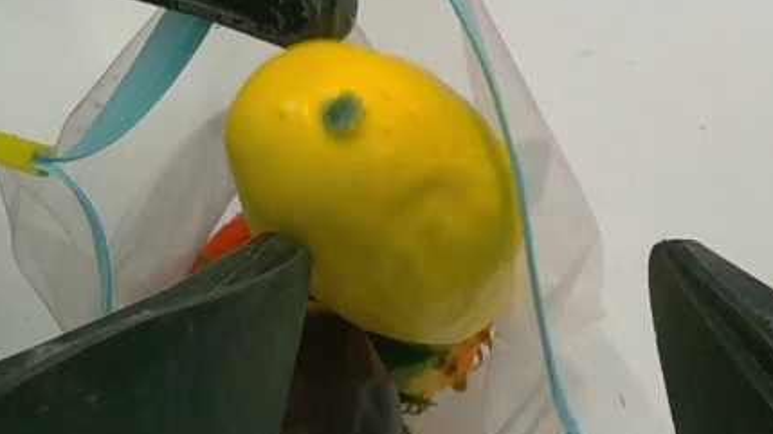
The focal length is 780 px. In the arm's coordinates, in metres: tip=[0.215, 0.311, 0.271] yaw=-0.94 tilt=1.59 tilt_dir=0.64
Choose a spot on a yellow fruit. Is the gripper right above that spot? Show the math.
Yellow fruit: pixel (372, 186)
Where the gripper would land: (467, 292)
Gap right in the picture: about -0.021 m
Gap up in the picture: about 0.009 m
Picture right, in the arm's axes = (cos(yaw), sin(yaw)) = (cos(-0.94), sin(-0.94)) = (0.590, -0.808)
Picture up, in the arm's axes = (-sin(yaw), cos(yaw)) = (0.808, 0.590)
Move = gap right * picture right + gap up * picture up = -0.021 * (0.590, -0.808) + 0.009 * (0.808, 0.590) = (-0.005, 0.022) m
Goal = tip + move = (0.215, 0.311) + (-0.005, 0.022) = (0.210, 0.333) m
Distance to move = sqrt((-0.005)^2 + 0.022^2) = 0.023 m
Lined up (within 0.02 m)? 0.023 >= 0.02, so no
